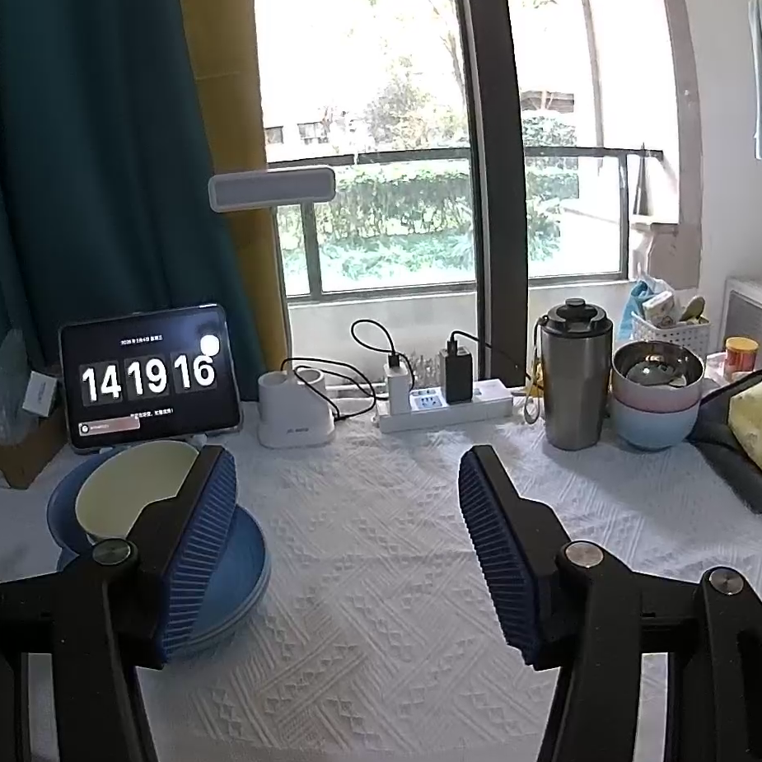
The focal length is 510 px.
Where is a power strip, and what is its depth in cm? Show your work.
Position in the image: (493, 401)
Edge pixels: (376, 416), (512, 396)
Span in pixels = √((512 - 376)² + (416 - 396)²) = 137 px
Real span ≈ 18.6 cm
Distance = focal length · real span / span in pixels = 510 · 18.6 / 137 = 69.2 cm
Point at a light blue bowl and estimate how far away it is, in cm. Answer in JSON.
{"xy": [652, 431], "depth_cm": 48.8}
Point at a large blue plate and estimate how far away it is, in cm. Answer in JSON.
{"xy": [240, 576], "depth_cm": 39.8}
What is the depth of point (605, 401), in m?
0.545
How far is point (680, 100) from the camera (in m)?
1.803
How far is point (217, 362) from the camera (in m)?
0.681
